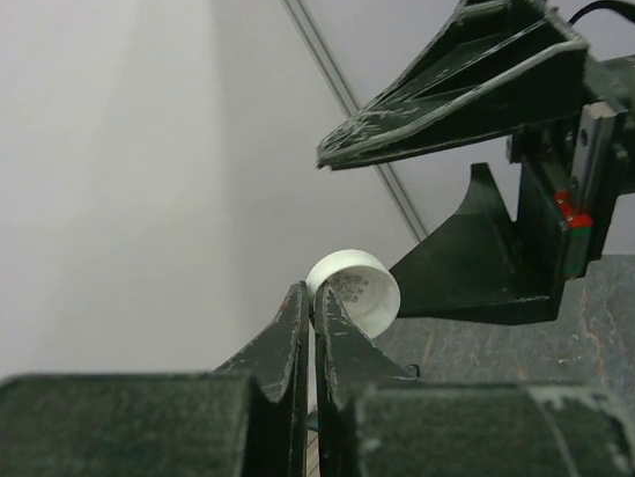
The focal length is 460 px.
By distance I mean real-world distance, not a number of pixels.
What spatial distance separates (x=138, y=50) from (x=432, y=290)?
0.670 m

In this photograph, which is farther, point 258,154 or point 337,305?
point 258,154

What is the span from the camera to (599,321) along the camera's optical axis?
2.148 feet

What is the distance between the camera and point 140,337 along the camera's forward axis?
68.5 centimetres

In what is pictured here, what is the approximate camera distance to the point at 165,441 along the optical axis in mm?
31

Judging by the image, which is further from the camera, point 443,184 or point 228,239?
point 443,184

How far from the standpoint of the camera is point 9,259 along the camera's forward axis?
58.8 centimetres

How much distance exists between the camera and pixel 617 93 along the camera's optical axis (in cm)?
15.4

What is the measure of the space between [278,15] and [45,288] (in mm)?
622

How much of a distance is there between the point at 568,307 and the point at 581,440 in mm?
776

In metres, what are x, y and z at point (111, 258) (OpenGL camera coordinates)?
(-0.302, -0.030, -0.663)

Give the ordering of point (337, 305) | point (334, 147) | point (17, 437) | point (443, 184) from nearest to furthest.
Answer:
point (17, 437) → point (337, 305) → point (334, 147) → point (443, 184)

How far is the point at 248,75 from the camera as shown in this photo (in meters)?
0.813

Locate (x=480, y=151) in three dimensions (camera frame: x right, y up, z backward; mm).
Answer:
(300, 161, -832)

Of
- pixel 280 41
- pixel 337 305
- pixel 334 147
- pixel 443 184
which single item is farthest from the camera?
pixel 443 184

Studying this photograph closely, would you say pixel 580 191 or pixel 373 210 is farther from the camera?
pixel 373 210

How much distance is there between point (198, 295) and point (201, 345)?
0.082 meters

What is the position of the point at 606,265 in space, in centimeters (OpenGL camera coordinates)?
(47.2, -4.4, -73.1)

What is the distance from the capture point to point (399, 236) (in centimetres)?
104.4

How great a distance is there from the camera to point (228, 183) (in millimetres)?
783

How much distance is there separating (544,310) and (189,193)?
63.2cm

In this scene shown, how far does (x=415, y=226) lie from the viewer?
3.464ft

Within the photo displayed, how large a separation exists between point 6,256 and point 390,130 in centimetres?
61.6
